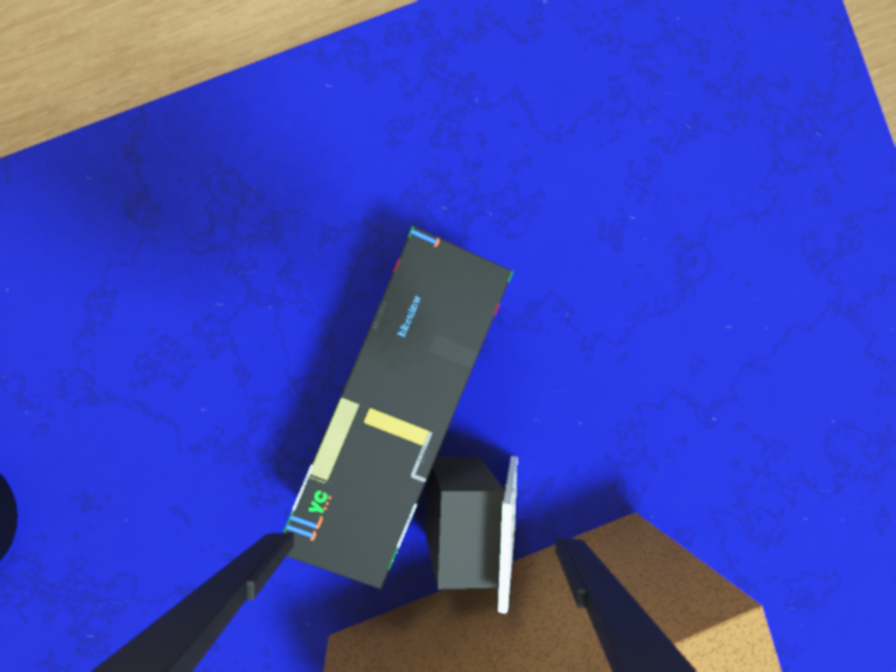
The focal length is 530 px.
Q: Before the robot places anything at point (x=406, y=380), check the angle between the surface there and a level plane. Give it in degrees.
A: 0
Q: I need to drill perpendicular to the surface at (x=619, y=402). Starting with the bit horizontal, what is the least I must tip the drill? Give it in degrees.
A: 90
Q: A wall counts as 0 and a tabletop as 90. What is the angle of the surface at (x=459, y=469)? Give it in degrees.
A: 0
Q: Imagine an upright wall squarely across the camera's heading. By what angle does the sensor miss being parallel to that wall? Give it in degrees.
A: 82
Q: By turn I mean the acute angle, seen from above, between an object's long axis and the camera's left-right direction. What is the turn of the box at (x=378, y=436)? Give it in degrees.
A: 67
